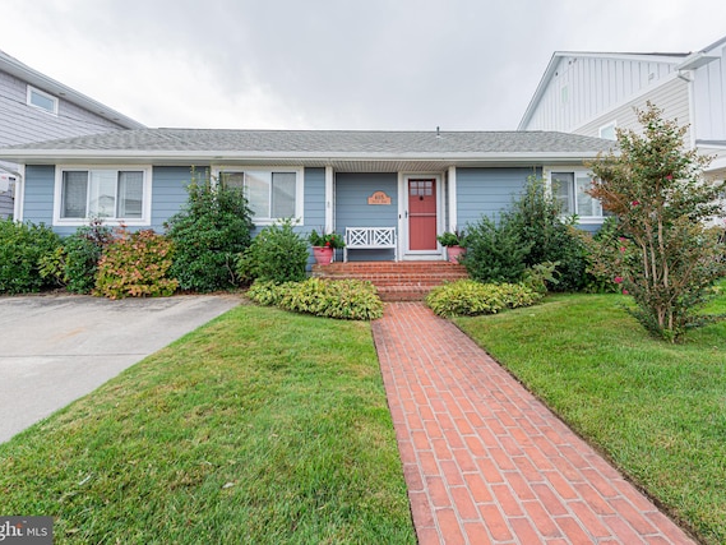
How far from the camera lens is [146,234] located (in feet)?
24.4

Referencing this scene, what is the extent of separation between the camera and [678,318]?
3636 mm

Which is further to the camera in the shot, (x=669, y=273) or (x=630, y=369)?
(x=669, y=273)

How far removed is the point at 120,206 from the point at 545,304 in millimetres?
9499

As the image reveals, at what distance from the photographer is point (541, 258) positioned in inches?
276

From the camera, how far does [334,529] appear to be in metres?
1.44

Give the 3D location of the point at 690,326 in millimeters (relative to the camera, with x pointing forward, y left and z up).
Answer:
(3647, -3668, -599)

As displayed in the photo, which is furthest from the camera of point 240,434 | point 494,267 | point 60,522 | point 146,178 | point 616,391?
point 146,178

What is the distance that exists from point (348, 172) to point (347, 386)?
7.20 m

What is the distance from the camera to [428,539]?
1444 mm

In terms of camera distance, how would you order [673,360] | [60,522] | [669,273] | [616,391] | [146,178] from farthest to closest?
[146,178] → [669,273] → [673,360] → [616,391] → [60,522]

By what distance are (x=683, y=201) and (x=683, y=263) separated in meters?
0.67

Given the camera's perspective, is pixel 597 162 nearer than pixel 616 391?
No

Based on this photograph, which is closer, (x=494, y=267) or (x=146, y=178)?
(x=494, y=267)

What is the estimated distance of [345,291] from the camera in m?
6.00

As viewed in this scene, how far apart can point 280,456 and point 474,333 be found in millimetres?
3336

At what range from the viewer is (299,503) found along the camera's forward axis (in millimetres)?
1572

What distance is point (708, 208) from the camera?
3.53 m

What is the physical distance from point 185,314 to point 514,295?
5633 mm

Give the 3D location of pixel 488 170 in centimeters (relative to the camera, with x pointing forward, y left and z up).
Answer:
(822, -310, 252)

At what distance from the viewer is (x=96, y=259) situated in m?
7.44

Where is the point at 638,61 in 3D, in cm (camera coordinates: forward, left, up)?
(1050, -884, 674)

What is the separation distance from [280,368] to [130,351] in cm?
187
